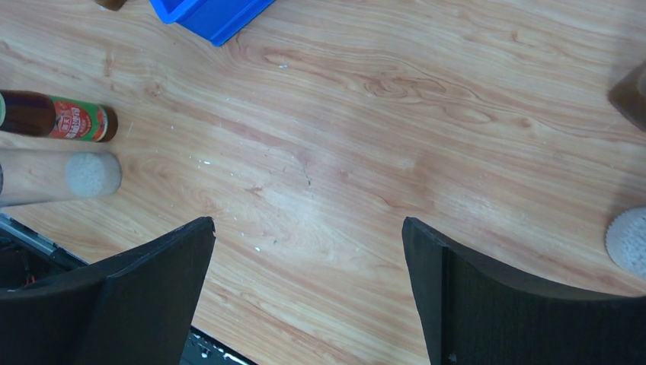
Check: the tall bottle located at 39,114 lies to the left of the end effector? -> yes
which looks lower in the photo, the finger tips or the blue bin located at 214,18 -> the finger tips
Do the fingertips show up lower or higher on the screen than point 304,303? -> higher
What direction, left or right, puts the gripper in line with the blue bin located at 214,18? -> left
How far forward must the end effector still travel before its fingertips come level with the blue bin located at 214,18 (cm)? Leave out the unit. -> 27.2
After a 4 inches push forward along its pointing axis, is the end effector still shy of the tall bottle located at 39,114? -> yes
